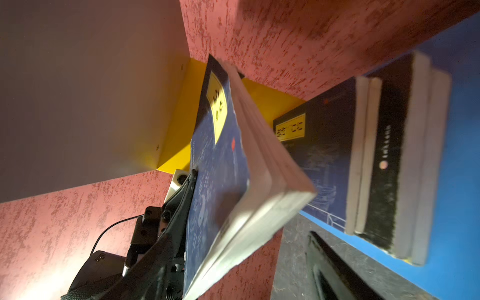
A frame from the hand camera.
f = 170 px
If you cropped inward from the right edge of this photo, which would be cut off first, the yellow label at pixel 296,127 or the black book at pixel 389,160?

the black book

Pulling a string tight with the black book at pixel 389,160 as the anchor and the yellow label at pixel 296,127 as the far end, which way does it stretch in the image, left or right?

left

